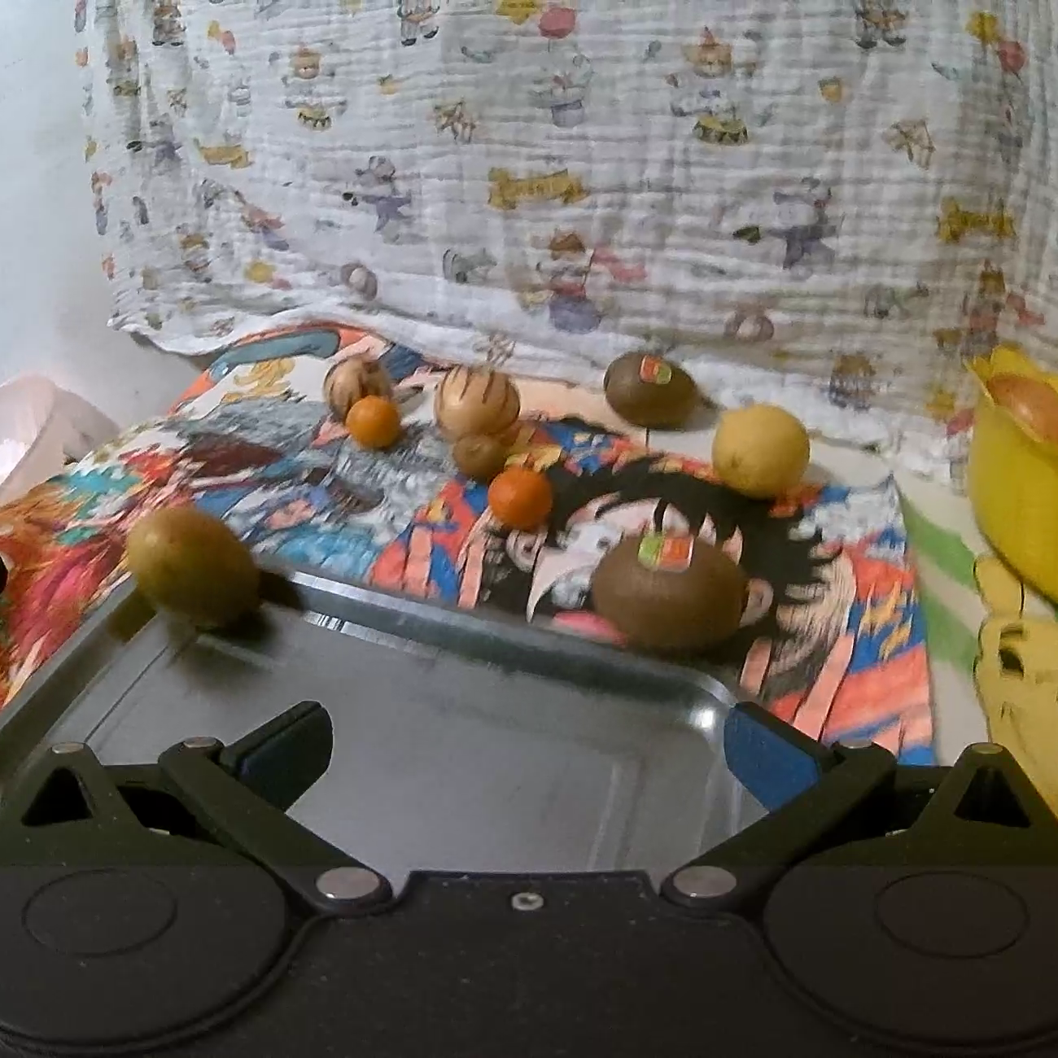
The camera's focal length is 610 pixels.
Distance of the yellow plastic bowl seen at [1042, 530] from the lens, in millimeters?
249 mm.

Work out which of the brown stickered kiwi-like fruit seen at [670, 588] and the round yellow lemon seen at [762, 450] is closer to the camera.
The brown stickered kiwi-like fruit.

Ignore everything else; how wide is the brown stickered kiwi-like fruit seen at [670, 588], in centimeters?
6.4 cm.

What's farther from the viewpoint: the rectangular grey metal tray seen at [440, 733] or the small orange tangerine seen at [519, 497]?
The small orange tangerine.

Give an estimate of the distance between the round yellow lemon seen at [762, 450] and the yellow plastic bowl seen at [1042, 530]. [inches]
7.0 in.

